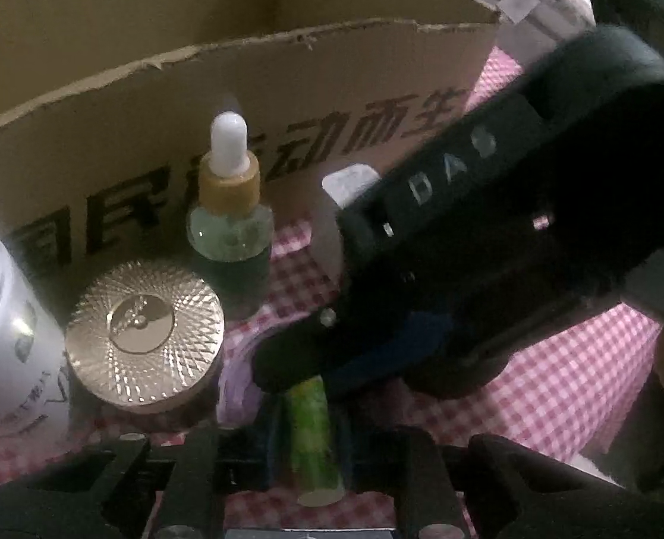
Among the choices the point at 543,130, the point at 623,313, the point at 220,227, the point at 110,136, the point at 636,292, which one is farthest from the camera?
the point at 623,313

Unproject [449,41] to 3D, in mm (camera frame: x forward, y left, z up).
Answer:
(181, -55, 105)

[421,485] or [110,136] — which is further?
[110,136]

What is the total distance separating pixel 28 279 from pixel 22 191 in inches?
1.70

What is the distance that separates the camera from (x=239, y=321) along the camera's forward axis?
0.632ft

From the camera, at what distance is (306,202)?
0.733ft

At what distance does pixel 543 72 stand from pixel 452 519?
0.081 metres

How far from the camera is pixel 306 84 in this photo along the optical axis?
0.514 feet

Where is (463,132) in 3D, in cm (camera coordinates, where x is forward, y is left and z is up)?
(7.9, -2.5, 2.6)

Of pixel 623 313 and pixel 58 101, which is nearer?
pixel 58 101

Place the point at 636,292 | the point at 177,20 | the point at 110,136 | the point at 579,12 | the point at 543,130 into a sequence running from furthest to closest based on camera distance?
the point at 579,12
the point at 177,20
the point at 110,136
the point at 636,292
the point at 543,130

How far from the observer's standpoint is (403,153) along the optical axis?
24.0 cm

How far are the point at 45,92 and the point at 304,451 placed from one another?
315 mm

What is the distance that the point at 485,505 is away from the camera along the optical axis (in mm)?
77

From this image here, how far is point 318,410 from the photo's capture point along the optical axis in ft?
0.443

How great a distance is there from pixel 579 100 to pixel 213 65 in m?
0.104

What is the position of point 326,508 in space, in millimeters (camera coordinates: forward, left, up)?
(156, 1, -93)

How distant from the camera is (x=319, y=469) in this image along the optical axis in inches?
4.73

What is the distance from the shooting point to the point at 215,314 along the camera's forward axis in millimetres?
151

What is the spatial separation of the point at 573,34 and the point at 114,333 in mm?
711

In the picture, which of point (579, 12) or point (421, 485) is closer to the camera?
point (421, 485)

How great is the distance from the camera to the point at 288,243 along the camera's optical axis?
0.735ft

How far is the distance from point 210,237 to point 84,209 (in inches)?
1.84
